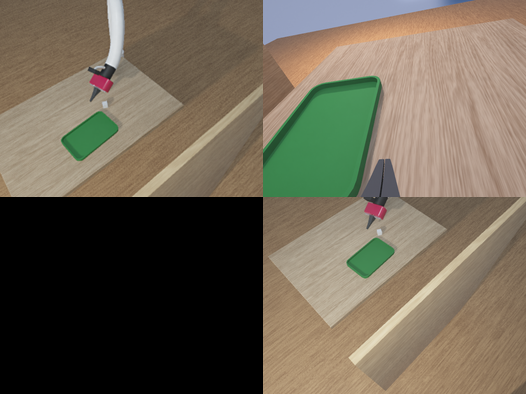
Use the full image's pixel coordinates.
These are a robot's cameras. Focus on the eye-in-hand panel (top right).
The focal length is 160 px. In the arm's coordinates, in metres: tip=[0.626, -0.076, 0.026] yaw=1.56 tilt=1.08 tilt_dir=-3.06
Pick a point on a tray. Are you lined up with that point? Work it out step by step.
Tray: at (324, 141)
Going straight down, the gripper lands at: (398, 191)
Error right in the picture ≈ -0.115 m
Error up in the picture ≈ 0.085 m
Picture right, in the arm's axes = (cos(yaw), sin(yaw)) = (cos(1.56), sin(1.56)) = (0.011, 1.000)
Picture up, in the arm's axes = (-sin(yaw), cos(yaw)) = (-1.000, 0.011)
Move = error right × picture right + error up × picture up = -0.115 × (0.011, 1.000) + 0.085 × (-1.000, 0.011) = (-0.086, -0.114) m
New position = tip + move = (0.626, -0.076) + (-0.086, -0.114) = (0.540, -0.190) m
Length of the move = √((-0.086)² + (-0.114)²) = 0.143 m
Lined up (within 0.02 m)? 0.143 ≥ 0.02, so no
